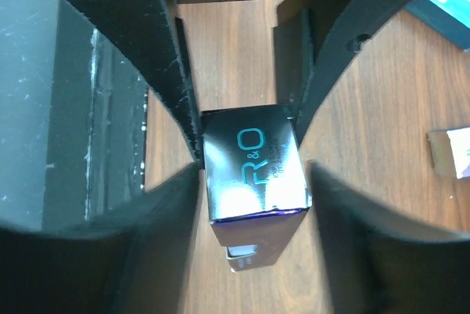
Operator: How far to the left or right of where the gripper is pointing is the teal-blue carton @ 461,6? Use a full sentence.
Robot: To line the gripper up with the teal-blue carton @ 461,6, it needs to move 20.7 cm right.
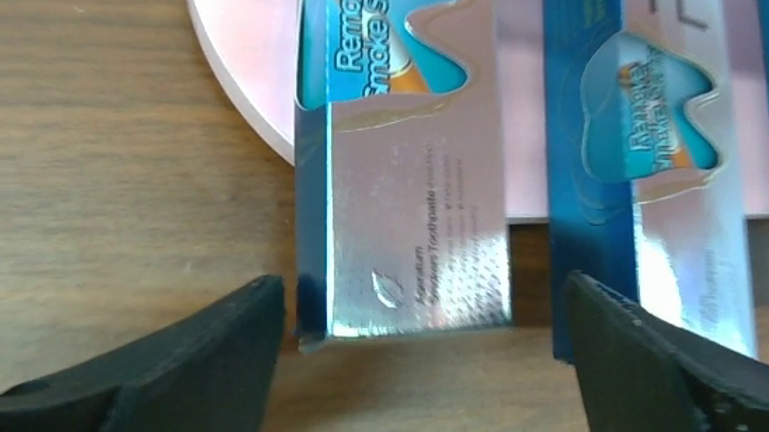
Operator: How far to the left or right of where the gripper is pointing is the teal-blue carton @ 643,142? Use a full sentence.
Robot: To line the gripper up with the teal-blue carton @ 643,142, it needs to move 6.8 cm right.
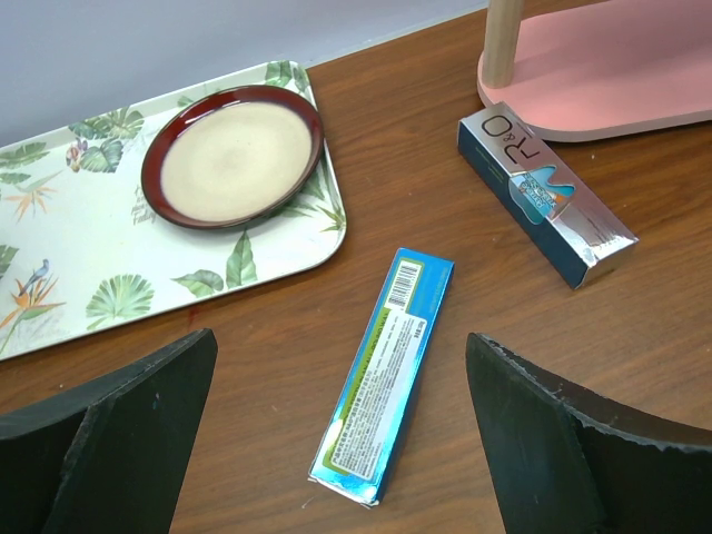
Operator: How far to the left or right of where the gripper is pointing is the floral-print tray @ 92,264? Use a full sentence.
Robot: To line the gripper up with the floral-print tray @ 92,264, it needs to move 27.5 cm left.
